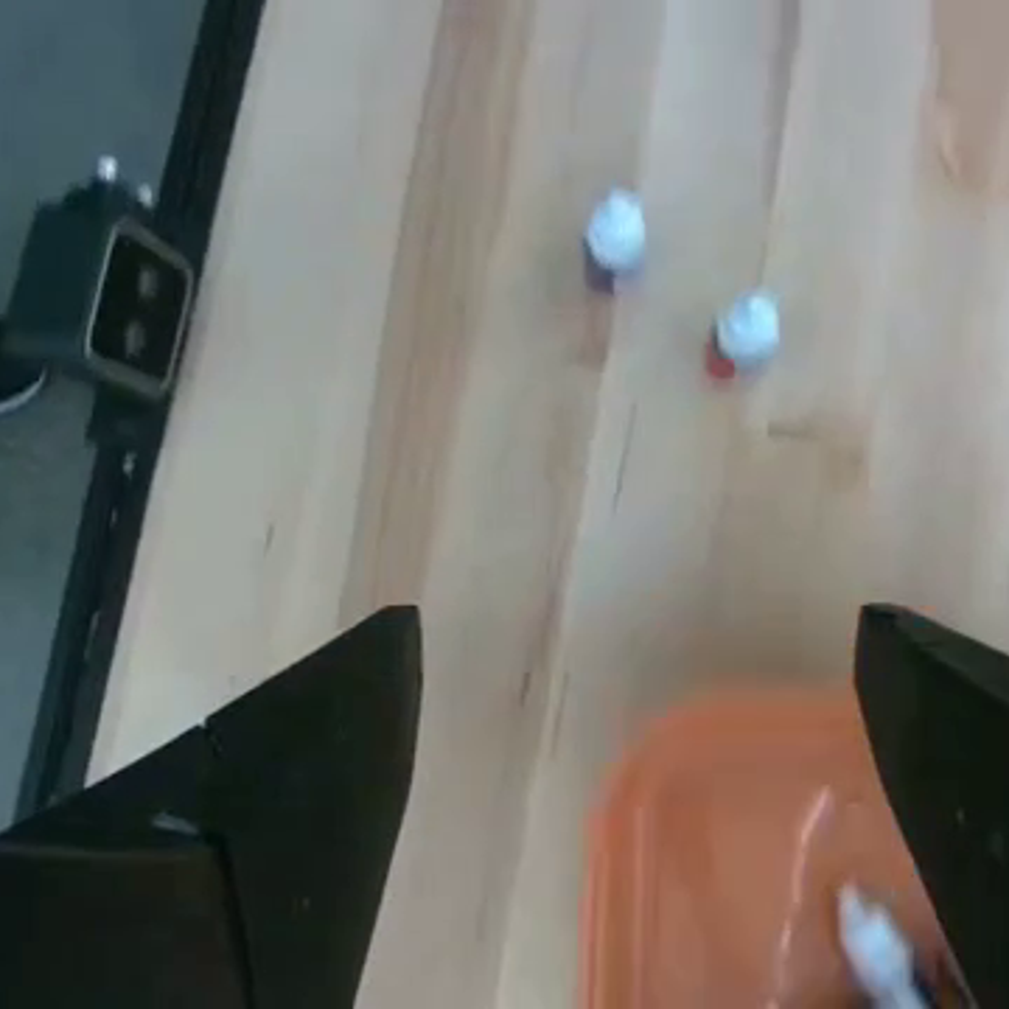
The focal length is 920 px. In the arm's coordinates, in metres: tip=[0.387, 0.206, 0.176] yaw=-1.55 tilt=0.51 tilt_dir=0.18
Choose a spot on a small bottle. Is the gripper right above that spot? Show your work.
Small bottle: at (618, 222)
Going straight down, the gripper lands at: (657, 645)
Offset right in the image ≈ -0.011 m
Offset up in the image ≈ 0.120 m
Image right, in the arm's axes = (cos(yaw), sin(yaw)) = (cos(-1.55), sin(-1.55)) = (0.021, -1.000)
Image up, in the arm's axes = (-sin(yaw), cos(yaw)) = (1.000, 0.021)
Move = offset right · image right + offset up · image up = -0.011 · (0.021, -1.000) + 0.120 · (1.000, 0.021) = (0.120, 0.014) m
Goal = tip + move = (0.387, 0.206) + (0.120, 0.014) = (0.507, 0.220) m
Length of the move = √(0.120² + 0.014²) = 0.121 m
Lined up (within 0.02 m)? 0.121 ≥ 0.02, so no
